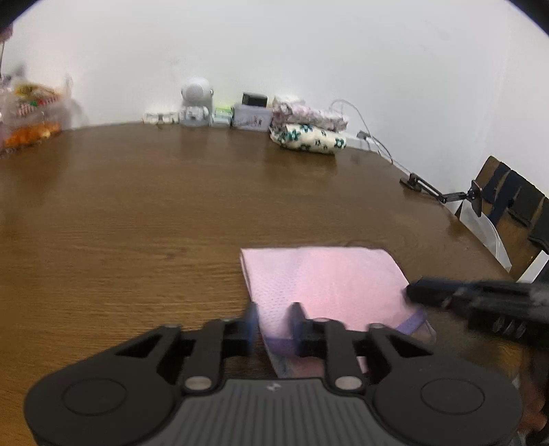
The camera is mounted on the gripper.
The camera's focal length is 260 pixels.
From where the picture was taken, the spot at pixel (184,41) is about 18.7 inches away.
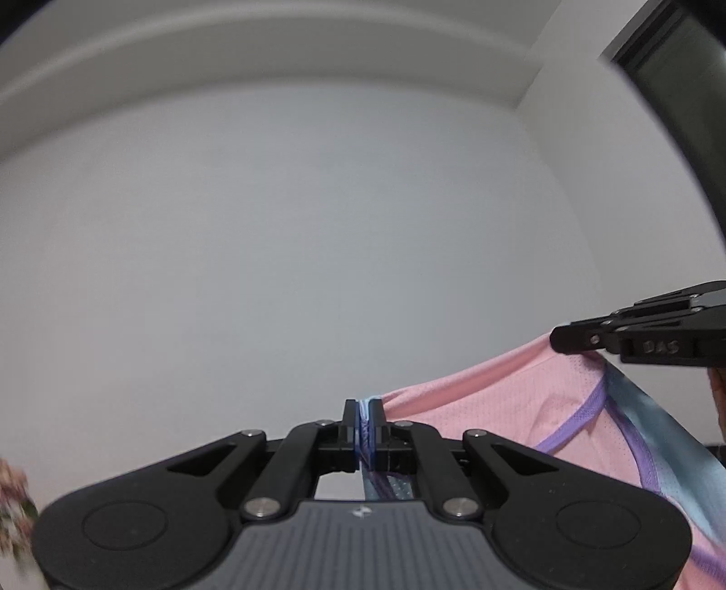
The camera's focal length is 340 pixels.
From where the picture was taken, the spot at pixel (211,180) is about 35.9 inches away.
